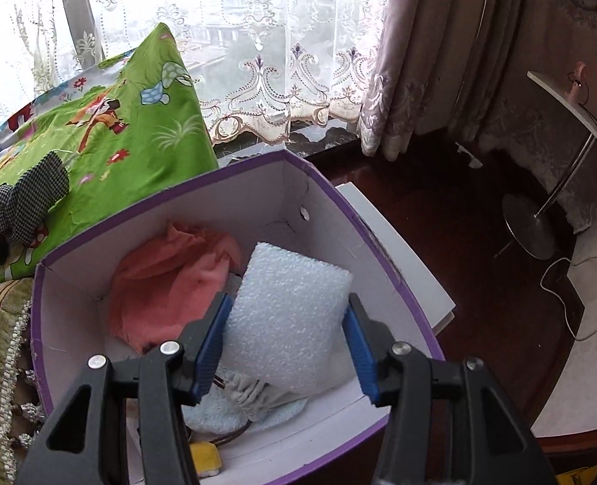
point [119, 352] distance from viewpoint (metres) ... 0.23
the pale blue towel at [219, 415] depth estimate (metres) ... 0.20
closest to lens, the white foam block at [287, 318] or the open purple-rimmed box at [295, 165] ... white foam block
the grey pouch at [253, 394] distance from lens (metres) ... 0.20
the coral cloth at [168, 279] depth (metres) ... 0.25
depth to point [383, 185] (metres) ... 1.08
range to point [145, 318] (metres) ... 0.23
